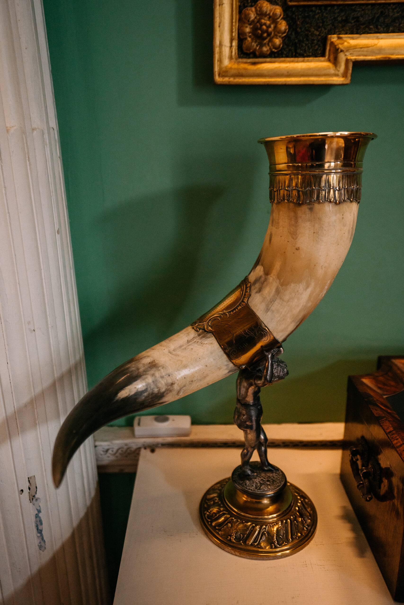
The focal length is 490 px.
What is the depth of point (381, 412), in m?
0.496
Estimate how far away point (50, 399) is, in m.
0.495
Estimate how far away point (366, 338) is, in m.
0.628
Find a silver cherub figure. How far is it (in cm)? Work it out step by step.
Pixel: (254, 406)
Endpoints: (245, 475), (263, 349)
Size in pixels = √((263 − 245)² + (475 − 349)²) = 127 px
Real size ≈ 13.0 cm
Depth = focal length × real size / size in pixels = 490 × 13.0 / 127 = 50.2 cm
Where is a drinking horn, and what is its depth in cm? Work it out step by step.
Pixel: (256, 299)
Endpoints: (57, 483), (375, 135)
Size in pixels = √((375 − 57)² + (483 − 135)²) = 471 px
Real size ≈ 41.5 cm
Depth = focal length × real size / size in pixels = 490 × 41.5 / 471 = 43.2 cm
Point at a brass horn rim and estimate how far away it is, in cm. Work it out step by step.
Pixel: (321, 135)
Endpoints: (258, 140), (377, 135)
Size in pixels = √((377 − 258)² + (140 − 135)²) = 119 px
Real size ≈ 9.9 cm
Depth = focal length × real size / size in pixels = 490 × 9.9 / 119 = 40.8 cm
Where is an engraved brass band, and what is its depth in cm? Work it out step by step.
Pixel: (317, 167)
Endpoints: (269, 174), (363, 159)
Size in pixels = √((363 − 269)² + (174 − 159)²) = 95 px
Real size ≈ 7.9 cm
Depth = focal length × real size / size in pixels = 490 × 7.9 / 95 = 40.7 cm
